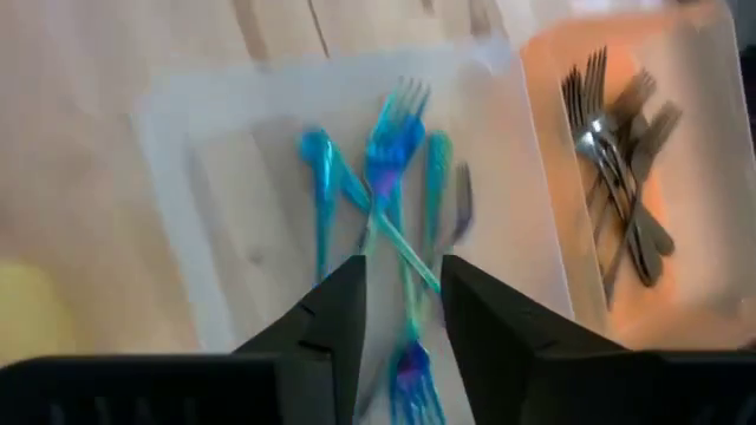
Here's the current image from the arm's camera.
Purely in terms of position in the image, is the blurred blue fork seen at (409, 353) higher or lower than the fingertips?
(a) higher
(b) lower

b

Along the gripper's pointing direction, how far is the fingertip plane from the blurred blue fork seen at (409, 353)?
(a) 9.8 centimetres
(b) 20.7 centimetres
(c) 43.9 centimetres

a

